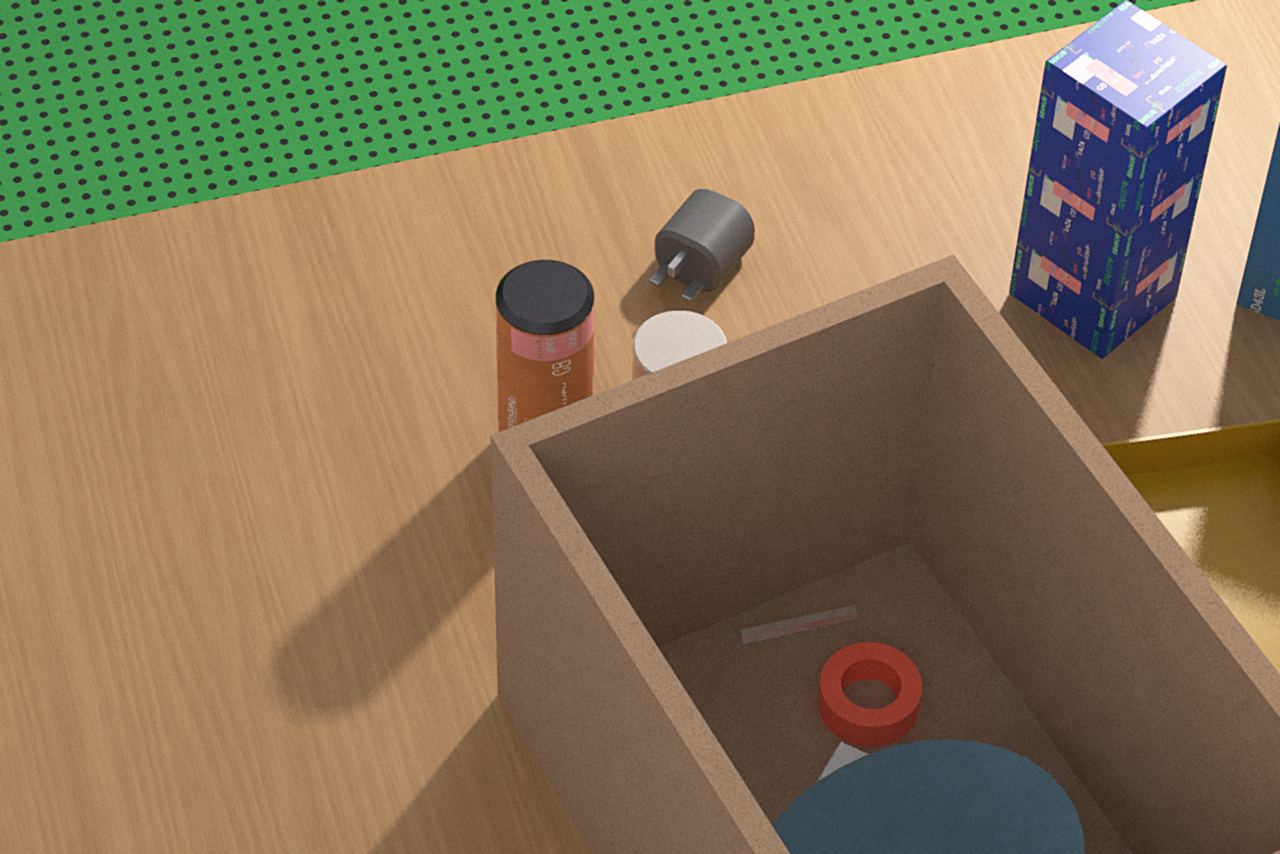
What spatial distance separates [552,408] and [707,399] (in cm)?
18.5

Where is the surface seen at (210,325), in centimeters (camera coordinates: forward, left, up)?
(192.5, 24.9, 5.9)

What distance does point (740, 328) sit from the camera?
1.93 m

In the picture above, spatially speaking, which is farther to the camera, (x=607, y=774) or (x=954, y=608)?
(x=954, y=608)

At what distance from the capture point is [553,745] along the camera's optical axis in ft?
5.57

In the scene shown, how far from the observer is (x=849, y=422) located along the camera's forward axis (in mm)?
1714

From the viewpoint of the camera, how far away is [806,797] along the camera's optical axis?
65.95 inches

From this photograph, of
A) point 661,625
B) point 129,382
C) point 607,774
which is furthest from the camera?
point 129,382

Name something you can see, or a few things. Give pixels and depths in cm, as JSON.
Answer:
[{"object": "plug", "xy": [702, 242], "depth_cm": 191.9}]

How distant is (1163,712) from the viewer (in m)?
1.61

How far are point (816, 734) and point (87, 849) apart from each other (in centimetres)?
38.4

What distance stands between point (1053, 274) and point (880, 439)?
0.22m

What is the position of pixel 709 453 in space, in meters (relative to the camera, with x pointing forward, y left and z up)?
(1.672, -0.035, -0.013)

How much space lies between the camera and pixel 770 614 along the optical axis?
1.80 meters

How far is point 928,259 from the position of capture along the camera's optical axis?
1968 millimetres

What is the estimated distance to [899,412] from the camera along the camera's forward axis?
1.73 meters

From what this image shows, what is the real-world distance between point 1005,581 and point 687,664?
178 millimetres

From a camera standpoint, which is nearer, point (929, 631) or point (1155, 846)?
point (1155, 846)
